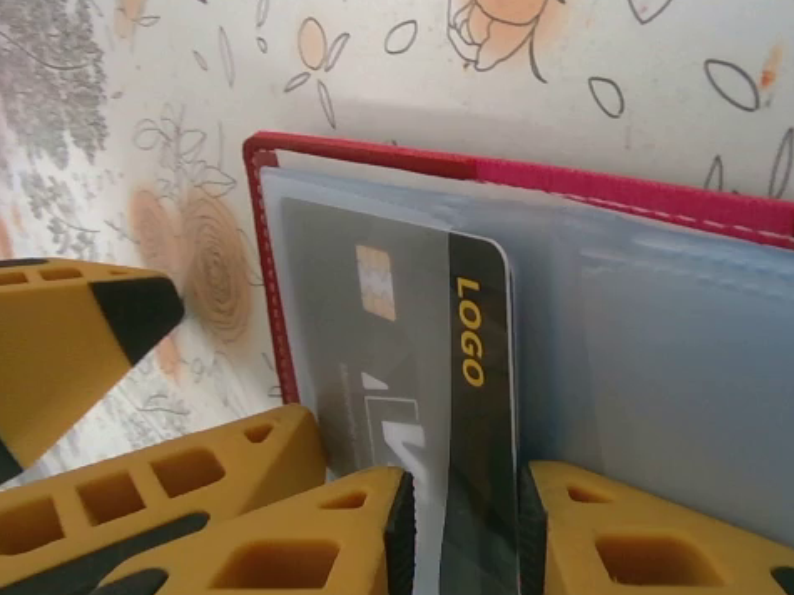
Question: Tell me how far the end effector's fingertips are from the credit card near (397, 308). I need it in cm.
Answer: 3.0 cm

